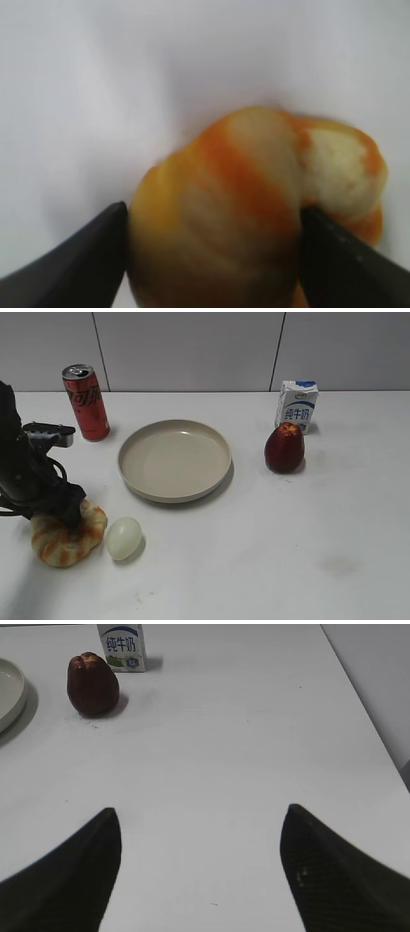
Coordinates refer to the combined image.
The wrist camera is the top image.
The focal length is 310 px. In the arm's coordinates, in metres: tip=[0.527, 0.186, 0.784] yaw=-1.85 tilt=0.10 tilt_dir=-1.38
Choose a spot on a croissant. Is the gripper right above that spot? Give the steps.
Croissant: pixel (243, 161)
Spot straight below the gripper: (212, 230)
Offset right in the picture ≈ 0.009 m
Offset up in the picture ≈ 0.032 m
Picture right, in the arm's axes = (cos(yaw), sin(yaw)) = (cos(-1.85), sin(-1.85)) = (-0.276, -0.961)
Picture up, in the arm's axes = (-sin(yaw), cos(yaw)) = (0.961, -0.276)
Move = offset right × picture right + offset up × picture up = 0.009 × (-0.276, -0.961) + 0.032 × (0.961, -0.276) = (0.028, -0.017) m
Goal = tip + move = (0.527, 0.186) + (0.028, -0.017) = (0.555, 0.169) m
Length of the move = √(0.028² + (-0.017)²) = 0.033 m
Lined up (within 0.02 m)? 0.033 ≥ 0.02, so no
